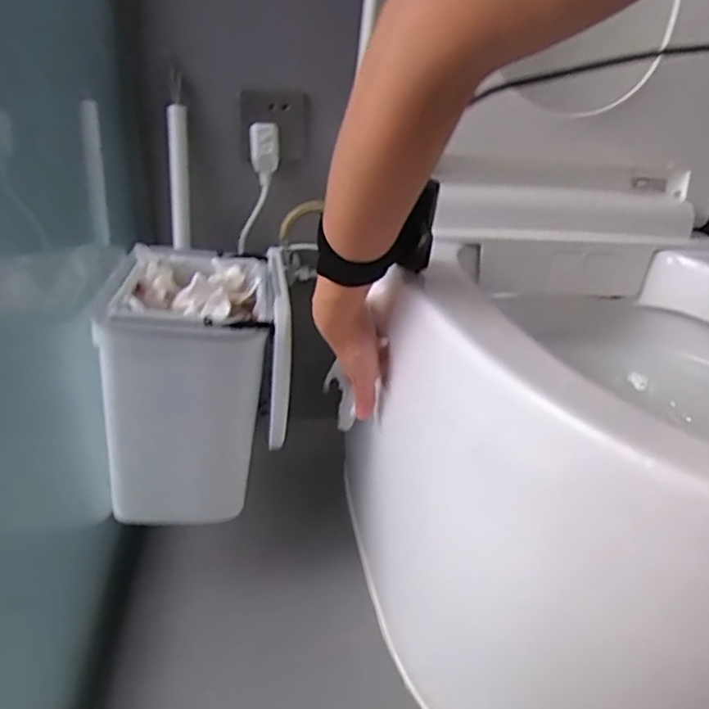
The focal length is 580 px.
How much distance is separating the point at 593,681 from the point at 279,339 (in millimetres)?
402

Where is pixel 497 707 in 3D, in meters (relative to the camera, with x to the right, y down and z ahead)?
(0.126, 0.311, 0.507)

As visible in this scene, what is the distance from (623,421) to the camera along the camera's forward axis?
0.299 metres

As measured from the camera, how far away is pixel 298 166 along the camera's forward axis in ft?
2.573

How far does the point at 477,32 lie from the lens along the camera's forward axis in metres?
0.249

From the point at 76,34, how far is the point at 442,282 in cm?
42.5

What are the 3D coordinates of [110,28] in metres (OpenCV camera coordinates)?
(-0.239, -0.321, 0.566)

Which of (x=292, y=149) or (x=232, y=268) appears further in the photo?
(x=292, y=149)

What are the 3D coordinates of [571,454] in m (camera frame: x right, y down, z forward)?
(0.200, 0.093, 0.533)

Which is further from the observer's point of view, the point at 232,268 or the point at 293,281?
the point at 293,281

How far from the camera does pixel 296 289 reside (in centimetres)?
79.6

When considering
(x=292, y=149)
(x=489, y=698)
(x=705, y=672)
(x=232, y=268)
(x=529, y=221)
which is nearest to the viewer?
(x=705, y=672)

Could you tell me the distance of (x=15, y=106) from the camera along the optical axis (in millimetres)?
655

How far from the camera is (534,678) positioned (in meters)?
0.507

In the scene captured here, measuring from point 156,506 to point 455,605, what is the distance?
1.005ft

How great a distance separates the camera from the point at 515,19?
0.776 feet

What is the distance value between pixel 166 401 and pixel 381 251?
255 millimetres

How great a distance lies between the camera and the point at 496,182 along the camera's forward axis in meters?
0.631

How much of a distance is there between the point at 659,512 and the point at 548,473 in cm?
9.7

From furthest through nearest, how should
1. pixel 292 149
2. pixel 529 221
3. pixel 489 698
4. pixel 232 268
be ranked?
pixel 292 149 > pixel 232 268 > pixel 529 221 > pixel 489 698

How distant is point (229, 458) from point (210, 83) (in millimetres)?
520

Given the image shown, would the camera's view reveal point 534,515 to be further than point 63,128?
No

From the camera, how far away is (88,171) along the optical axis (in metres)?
0.829
